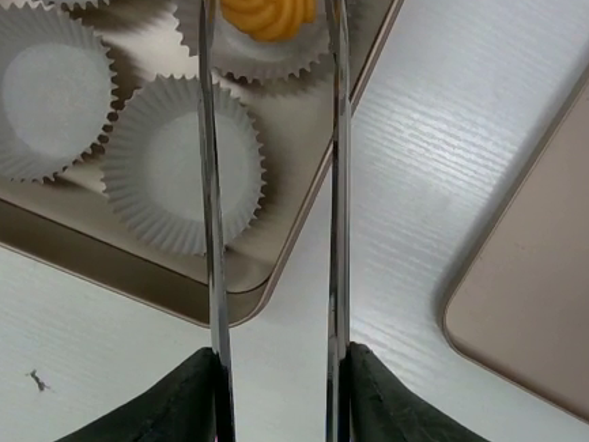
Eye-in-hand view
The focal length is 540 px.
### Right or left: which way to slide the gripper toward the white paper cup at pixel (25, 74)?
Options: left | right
left

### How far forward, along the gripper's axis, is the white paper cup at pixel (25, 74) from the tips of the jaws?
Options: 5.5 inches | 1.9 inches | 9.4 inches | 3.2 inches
5.5 inches

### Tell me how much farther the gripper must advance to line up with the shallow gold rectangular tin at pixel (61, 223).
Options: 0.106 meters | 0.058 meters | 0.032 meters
0.106 meters

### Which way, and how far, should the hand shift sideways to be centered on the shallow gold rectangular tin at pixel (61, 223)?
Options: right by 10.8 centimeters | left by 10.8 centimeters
left by 10.8 centimeters

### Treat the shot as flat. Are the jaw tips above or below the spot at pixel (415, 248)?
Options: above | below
below

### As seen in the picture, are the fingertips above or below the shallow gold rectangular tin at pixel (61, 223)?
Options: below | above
below

